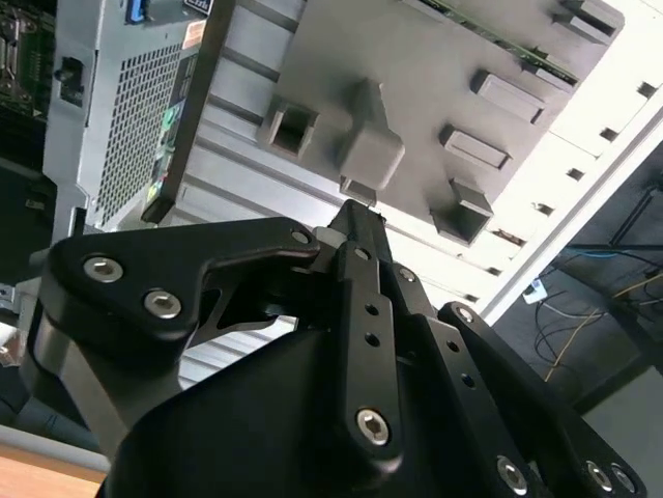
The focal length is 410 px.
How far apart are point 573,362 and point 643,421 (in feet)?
0.937

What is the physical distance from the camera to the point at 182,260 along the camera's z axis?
0.283 feet

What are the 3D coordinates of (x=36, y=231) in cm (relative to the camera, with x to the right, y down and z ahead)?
(-22.5, -1.1, 31.2)

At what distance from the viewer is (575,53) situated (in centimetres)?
30.5

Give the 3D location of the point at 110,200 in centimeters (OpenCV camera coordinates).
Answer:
(-13.9, -2.8, 25.8)

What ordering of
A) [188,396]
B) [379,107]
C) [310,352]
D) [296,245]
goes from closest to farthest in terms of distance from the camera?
[188,396] < [310,352] < [296,245] < [379,107]

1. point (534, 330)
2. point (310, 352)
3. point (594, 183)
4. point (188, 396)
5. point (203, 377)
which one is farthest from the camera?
point (534, 330)

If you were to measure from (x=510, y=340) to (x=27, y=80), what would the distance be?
1639mm

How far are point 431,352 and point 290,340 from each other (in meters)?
0.032

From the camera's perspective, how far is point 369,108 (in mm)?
250

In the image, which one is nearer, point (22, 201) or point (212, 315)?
point (212, 315)

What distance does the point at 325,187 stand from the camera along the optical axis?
381 millimetres

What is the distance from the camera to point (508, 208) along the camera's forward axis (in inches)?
15.12

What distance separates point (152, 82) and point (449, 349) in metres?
0.234

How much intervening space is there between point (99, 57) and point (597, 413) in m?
2.044

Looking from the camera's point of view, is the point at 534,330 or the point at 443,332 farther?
the point at 534,330

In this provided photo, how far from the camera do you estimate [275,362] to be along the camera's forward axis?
7.8 centimetres

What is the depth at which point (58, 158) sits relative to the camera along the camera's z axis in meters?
0.194

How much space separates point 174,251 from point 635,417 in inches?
76.62

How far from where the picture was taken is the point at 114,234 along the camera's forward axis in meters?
0.083

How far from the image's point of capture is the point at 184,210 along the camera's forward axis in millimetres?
398

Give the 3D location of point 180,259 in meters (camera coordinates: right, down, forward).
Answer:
(-0.031, 0.003, 0.086)

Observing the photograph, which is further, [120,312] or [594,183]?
[594,183]
